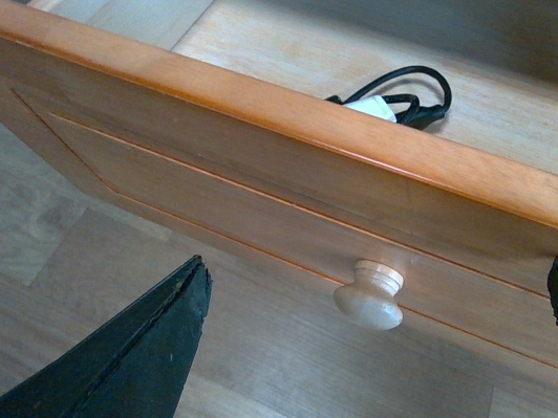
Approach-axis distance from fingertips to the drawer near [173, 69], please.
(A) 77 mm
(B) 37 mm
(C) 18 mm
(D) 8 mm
(B)

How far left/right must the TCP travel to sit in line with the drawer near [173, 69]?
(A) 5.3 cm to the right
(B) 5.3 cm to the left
(B)

